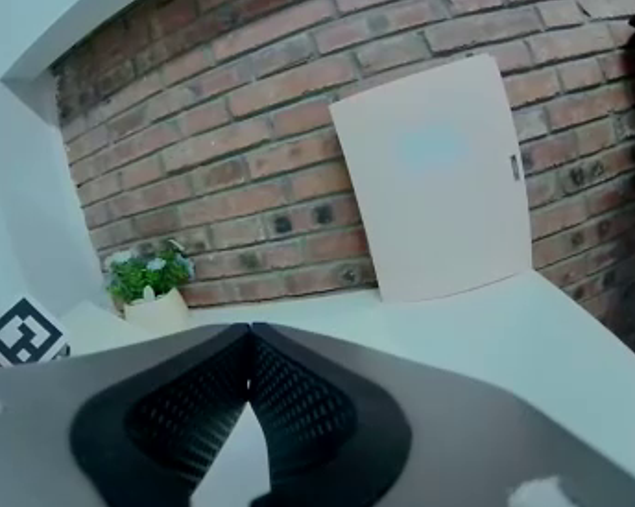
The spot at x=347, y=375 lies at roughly 8 centimetres from the camera.
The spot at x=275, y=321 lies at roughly 49 centimetres from the camera.
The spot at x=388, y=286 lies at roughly 45 centimetres from the camera.
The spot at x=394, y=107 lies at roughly 34 centimetres from the camera.
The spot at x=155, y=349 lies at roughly 8 centimetres from the camera.
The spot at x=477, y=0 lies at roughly 34 centimetres from the camera.
